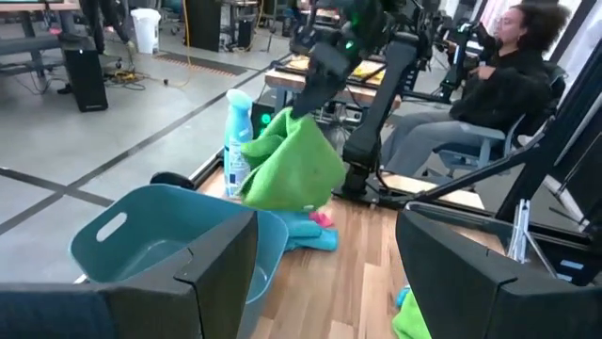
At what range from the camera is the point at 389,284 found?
1.862 ft

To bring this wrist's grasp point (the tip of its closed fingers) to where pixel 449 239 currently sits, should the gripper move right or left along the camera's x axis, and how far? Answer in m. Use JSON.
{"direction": "right", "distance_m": 0.029}

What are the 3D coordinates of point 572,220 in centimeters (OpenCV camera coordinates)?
(219.1, 39.5, 244.9)

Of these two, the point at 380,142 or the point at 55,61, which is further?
the point at 55,61

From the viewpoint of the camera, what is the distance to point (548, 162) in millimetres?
629

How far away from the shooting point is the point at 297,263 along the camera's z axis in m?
0.582

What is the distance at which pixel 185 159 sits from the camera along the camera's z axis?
8.303ft

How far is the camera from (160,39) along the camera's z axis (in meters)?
5.405

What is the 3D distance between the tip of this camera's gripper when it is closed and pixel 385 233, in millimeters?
622

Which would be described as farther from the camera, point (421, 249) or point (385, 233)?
point (385, 233)

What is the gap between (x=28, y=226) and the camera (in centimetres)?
169.9

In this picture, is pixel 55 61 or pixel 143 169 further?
pixel 55 61

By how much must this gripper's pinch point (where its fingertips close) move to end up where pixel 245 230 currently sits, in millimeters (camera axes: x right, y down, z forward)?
(-26, -3, -23)

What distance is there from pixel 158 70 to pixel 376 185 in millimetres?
4549

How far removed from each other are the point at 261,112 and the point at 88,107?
1946 millimetres

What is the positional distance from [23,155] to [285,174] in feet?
8.926

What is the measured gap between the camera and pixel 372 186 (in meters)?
0.795

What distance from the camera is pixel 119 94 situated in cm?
350.0

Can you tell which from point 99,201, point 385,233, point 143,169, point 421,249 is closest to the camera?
point 421,249

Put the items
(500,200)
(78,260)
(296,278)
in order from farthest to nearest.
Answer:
(500,200) → (296,278) → (78,260)

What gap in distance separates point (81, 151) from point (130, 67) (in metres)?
2.289

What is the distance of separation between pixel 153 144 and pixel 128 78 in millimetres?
1907

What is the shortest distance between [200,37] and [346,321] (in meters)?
5.790

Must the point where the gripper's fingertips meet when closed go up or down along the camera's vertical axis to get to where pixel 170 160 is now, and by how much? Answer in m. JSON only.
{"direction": "up", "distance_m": 0.114}

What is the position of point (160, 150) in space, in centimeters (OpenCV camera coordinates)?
(-122.4, -18.8, 260.7)

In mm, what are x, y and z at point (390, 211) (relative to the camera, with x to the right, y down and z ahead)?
(222, 99, 769)

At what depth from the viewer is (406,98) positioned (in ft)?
5.932
